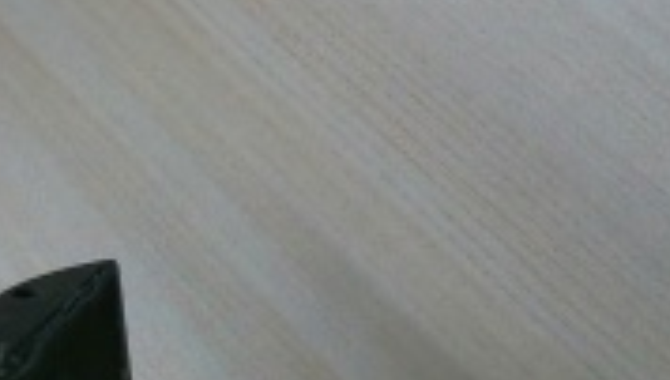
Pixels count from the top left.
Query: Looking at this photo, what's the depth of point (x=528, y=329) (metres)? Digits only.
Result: 0.139
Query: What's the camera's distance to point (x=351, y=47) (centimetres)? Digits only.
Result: 16.2
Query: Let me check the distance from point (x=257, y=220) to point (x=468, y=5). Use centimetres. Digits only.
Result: 5.8
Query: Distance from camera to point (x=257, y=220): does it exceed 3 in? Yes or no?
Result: Yes
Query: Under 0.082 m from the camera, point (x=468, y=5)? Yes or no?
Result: No
